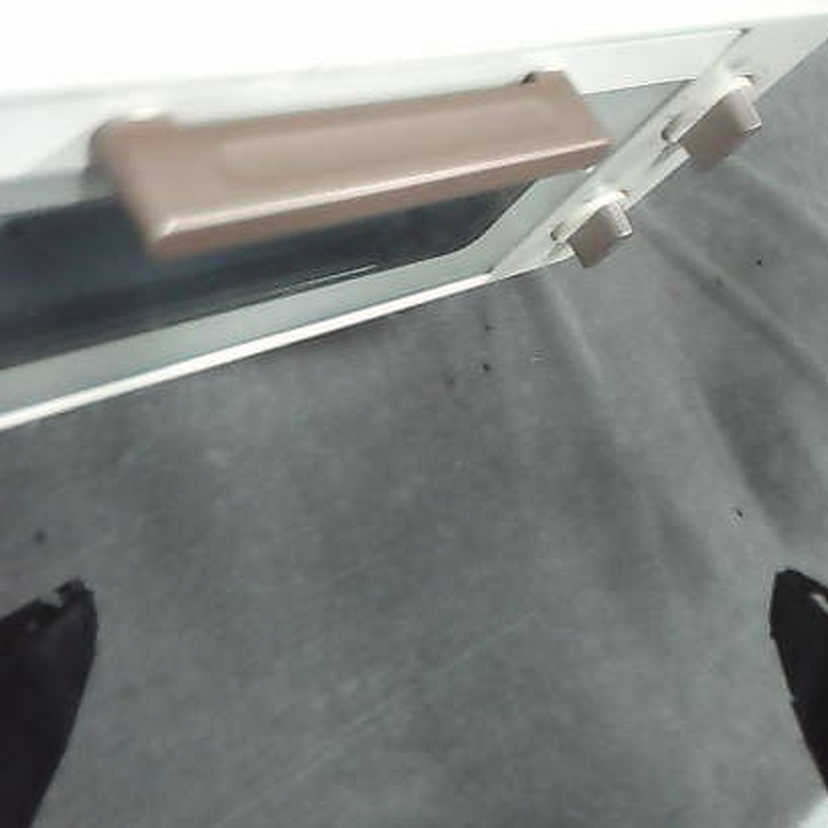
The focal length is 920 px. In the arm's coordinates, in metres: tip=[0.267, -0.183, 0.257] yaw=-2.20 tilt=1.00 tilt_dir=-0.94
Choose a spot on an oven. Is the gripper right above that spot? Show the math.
Oven: at (282, 17)
Where the gripper would land: (136, 823)
Gap right in the picture ≈ -0.028 m (measured in the arm's xy plane; from this camera angle, the point appears right of the landing spot)
Gap up in the picture ≈ 0.129 m
Picture right, in the arm's axes = (cos(yaw), sin(yaw)) = (cos(-2.20), sin(-2.20)) = (-0.589, -0.808)
Picture up, in the arm's axes = (-sin(yaw), cos(yaw)) = (0.808, -0.589)
Move = gap right × picture right + gap up × picture up = -0.028 × (-0.589, -0.808) + 0.129 × (0.808, -0.589) = (0.121, -0.053) m
Target = tip + move = (0.267, -0.183) + (0.121, -0.053) = (0.388, -0.236) m
Distance to move = √(0.121² + (-0.053)²) = 0.132 m
Lined up (within 0.02 m)? 0.132 ≥ 0.02, so no
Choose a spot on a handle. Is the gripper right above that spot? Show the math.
Handle: at (351, 160)
Where the gripper would land: (136, 823)
Gap right in the picture ≈ -0.006 m (measured in the arm's xy plane; from this camera angle, the point appears right of the landing spot)
Gap up in the picture ≈ 0.111 m
Picture right, in the arm's axes = (cos(yaw), sin(yaw)) = (cos(-2.20), sin(-2.20)) = (-0.589, -0.808)
Picture up, in the arm's axes = (-sin(yaw), cos(yaw)) = (0.808, -0.589)
Move = gap right × picture right + gap up × picture up = -0.006 × (-0.589, -0.808) + 0.111 × (0.808, -0.589) = (0.093, -0.061) m
Target = tip + move = (0.267, -0.183) + (0.093, -0.061) = (0.360, -0.244) m
Distance to move = √(0.093² + (-0.061)²) = 0.111 m
Lined up (within 0.02 m)? 0.111 ≥ 0.02, so no
